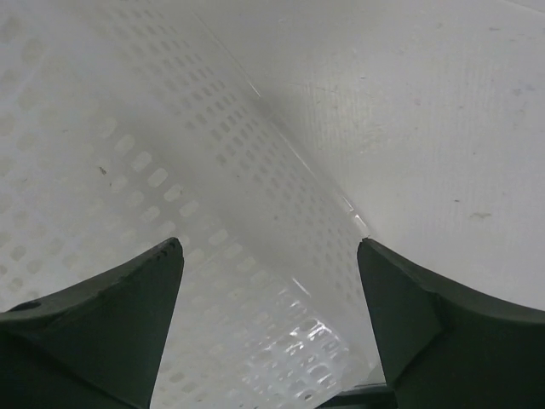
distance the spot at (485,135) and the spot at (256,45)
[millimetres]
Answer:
174 millimetres.
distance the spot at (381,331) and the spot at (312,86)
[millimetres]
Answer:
166 millimetres.
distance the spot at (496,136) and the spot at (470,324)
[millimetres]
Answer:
221 millimetres.
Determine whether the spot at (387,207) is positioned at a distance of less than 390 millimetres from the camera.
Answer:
Yes.
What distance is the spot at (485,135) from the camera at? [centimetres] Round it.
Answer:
24 centimetres.
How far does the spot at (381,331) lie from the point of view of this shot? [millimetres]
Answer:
119 millimetres.
